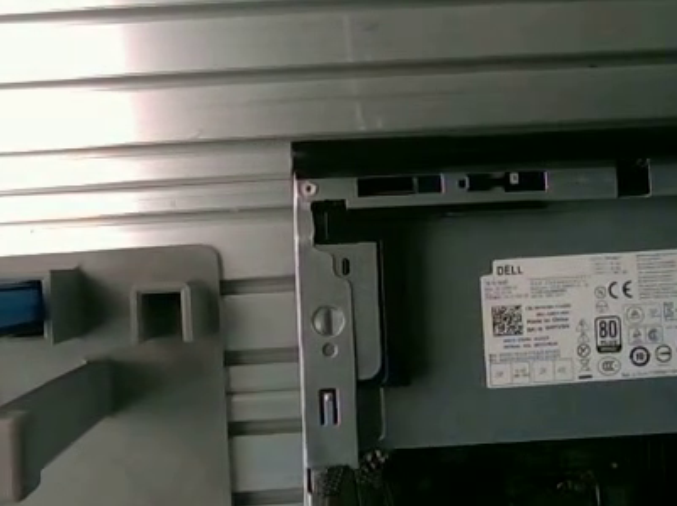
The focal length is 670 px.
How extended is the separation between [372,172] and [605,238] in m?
0.082

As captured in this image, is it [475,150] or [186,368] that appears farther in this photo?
[186,368]

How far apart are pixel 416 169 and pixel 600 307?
3.08 inches

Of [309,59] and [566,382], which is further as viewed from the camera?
[309,59]

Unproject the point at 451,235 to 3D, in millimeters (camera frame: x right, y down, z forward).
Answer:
(37, -6, 222)

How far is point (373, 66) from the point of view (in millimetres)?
374

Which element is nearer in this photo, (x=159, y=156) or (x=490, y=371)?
(x=490, y=371)

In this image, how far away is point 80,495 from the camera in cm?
36.1

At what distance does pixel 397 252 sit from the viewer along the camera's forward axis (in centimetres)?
22.0

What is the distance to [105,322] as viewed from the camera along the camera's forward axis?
0.363 meters

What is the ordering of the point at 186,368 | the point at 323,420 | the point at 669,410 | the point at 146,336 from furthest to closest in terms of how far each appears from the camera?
the point at 186,368 → the point at 146,336 → the point at 669,410 → the point at 323,420

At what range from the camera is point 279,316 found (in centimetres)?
37.3

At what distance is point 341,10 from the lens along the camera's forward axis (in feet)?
1.223

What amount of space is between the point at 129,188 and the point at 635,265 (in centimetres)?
26.2

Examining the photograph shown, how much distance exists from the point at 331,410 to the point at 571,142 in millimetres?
113

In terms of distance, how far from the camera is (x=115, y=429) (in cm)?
36.3

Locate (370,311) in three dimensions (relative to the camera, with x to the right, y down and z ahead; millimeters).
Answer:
(10, 18, 209)

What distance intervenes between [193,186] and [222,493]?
0.170 m

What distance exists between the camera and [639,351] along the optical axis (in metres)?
0.227

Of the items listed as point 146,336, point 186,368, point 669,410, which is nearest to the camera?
point 669,410

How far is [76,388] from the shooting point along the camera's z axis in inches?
12.37

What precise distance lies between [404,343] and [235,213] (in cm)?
17.9

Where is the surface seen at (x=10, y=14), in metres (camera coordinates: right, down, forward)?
(-0.184, -0.134, 0.363)
